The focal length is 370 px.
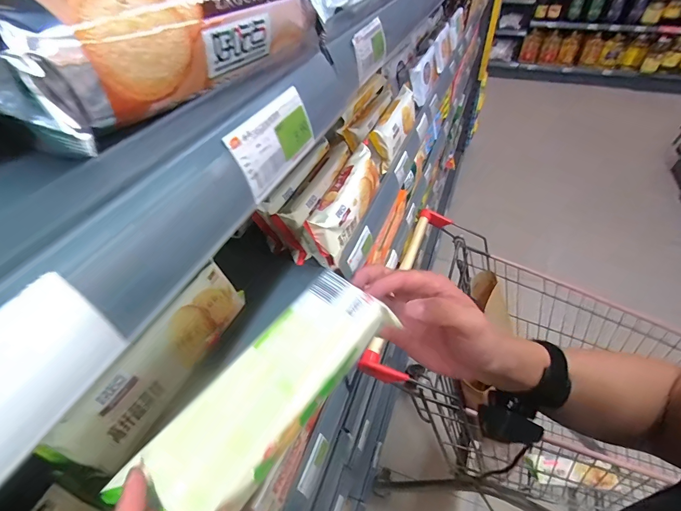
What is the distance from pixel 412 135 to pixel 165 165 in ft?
1.954

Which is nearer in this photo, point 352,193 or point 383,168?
point 352,193

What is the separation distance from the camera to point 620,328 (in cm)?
92.1

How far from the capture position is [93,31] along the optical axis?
148mm

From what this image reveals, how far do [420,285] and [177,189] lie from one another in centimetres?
20.6

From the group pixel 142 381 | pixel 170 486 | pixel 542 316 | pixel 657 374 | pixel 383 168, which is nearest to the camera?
pixel 170 486

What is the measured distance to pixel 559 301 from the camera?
95.6 centimetres

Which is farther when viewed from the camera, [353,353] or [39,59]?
[353,353]

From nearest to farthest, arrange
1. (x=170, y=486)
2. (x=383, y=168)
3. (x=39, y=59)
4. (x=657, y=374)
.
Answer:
(x=39, y=59) < (x=170, y=486) < (x=657, y=374) < (x=383, y=168)

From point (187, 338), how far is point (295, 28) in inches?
11.00

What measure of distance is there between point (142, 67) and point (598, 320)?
3.633 ft

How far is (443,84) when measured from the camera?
97.5 cm

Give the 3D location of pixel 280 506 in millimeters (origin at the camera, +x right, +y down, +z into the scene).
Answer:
(-78, 329, 480)

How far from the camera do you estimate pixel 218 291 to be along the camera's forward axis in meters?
0.387

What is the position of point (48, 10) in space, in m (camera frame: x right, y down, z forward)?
(-0.112, -0.094, 0.140)

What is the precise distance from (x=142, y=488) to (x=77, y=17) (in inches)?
8.95

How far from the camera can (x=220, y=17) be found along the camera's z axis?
0.198 m

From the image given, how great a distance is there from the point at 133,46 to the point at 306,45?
144 millimetres

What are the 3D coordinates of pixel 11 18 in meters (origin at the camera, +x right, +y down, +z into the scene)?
(-0.117, -0.084, 0.130)

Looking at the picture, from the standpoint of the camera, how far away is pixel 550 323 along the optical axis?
3.335 feet

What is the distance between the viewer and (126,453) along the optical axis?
0.982 feet

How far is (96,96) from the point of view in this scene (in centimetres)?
15.3

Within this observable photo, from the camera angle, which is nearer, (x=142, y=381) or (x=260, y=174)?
(x=260, y=174)
